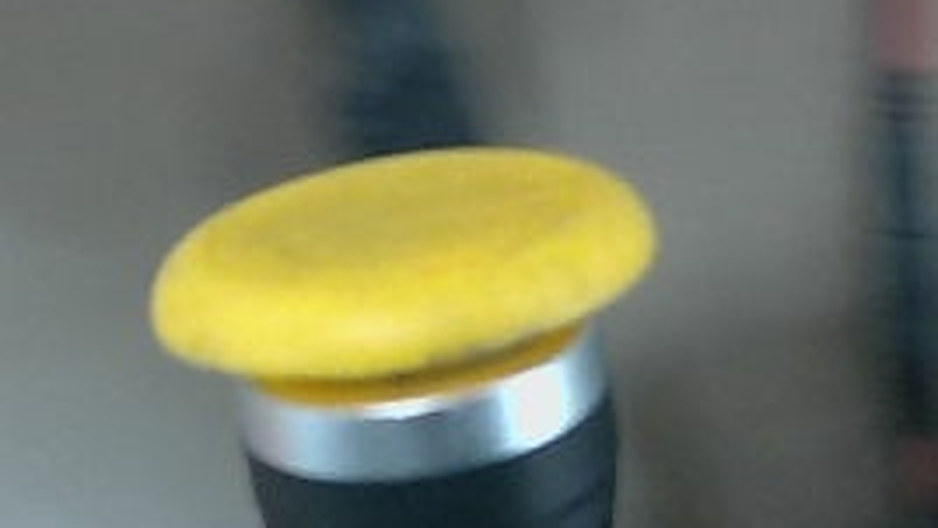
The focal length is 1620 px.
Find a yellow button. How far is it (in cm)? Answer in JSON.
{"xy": [432, 257], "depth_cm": 12.4}
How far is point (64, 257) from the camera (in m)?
0.237
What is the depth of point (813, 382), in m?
0.263
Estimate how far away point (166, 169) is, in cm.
23.6
